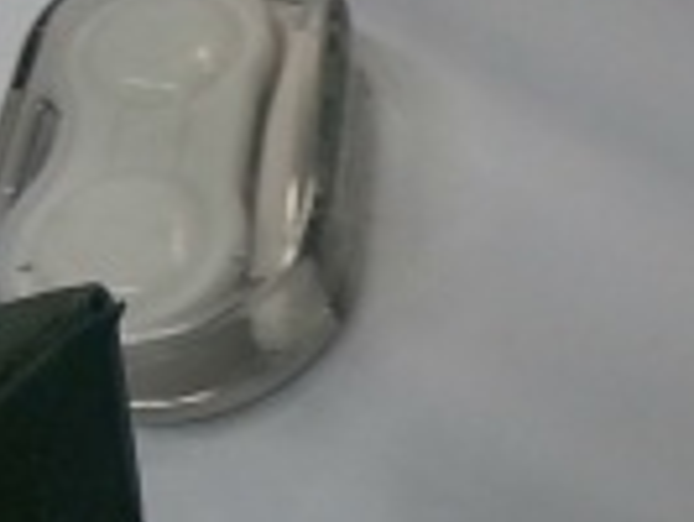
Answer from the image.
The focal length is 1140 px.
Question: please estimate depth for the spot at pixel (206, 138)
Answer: Approx. 13.2 cm

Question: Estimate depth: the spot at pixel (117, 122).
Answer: Approx. 13.7 cm

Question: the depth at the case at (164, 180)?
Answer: Approx. 13.1 cm

